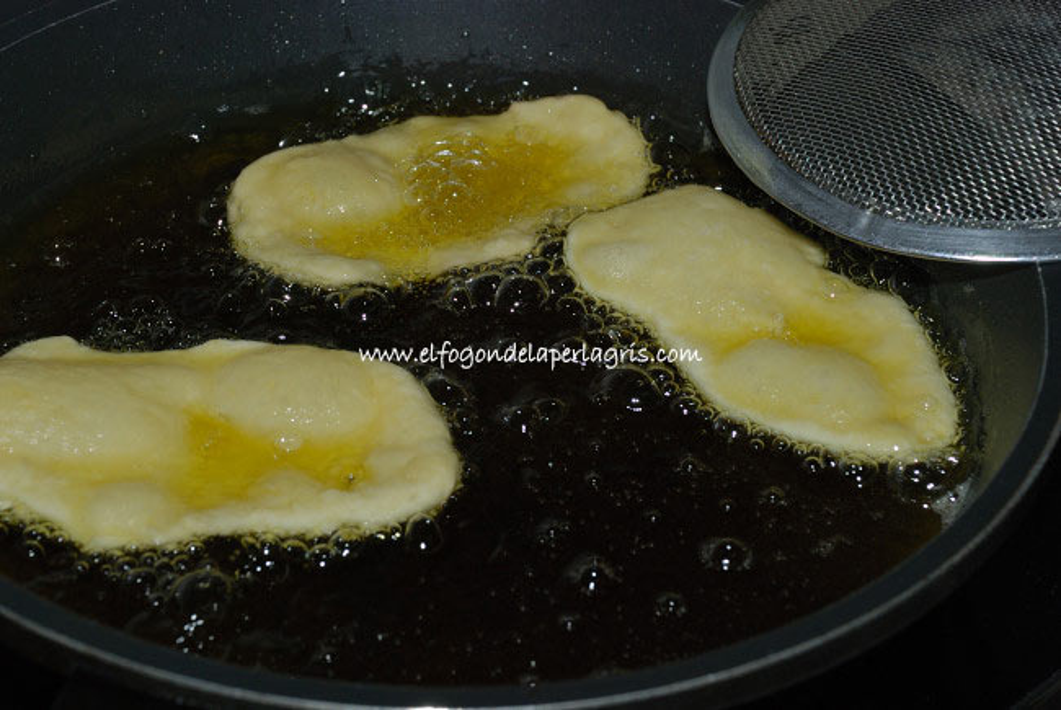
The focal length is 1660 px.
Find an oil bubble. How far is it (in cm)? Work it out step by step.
Position in the image: (627, 390)
Endpoints: (593, 384), (661, 397)
Size in pixels = √((661 - 593)² + (397 - 384)²) = 69 px
Real size ≈ 1.7 cm
Depth = focal length × real size / size in pixels = 1660 × 1.7 / 69 = 40.9 cm
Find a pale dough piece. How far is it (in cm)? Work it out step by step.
Position in the image: (435, 190)
Endpoints: (232, 232), (647, 147)
Size in pixels = √((647 - 232)² + (232 - 147)²) = 424 px
Real size ≈ 11.3 cm
Depth = focal length × real size / size in pixels = 1660 × 11.3 / 424 = 44.2 cm
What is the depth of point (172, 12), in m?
0.46
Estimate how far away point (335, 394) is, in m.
0.38
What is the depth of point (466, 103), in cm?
48.2
